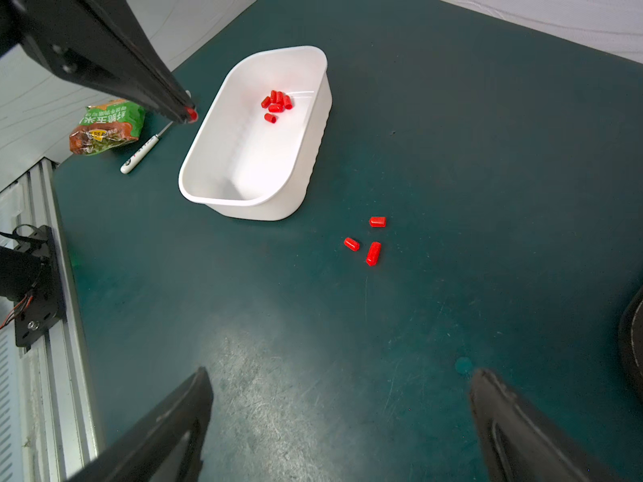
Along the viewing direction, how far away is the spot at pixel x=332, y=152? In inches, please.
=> 15.5 in
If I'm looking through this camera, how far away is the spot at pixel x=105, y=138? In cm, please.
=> 51.9 cm
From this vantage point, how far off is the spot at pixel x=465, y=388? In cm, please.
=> 23.7 cm
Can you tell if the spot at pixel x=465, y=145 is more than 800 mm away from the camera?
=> No
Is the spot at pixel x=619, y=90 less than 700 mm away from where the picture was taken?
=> Yes
